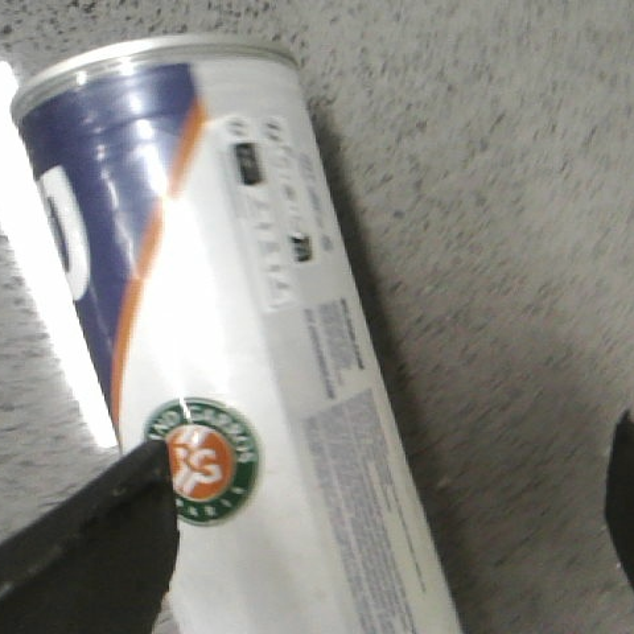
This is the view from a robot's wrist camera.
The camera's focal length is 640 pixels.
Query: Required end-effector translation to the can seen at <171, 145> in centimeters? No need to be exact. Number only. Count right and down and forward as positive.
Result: -4, -5, 4
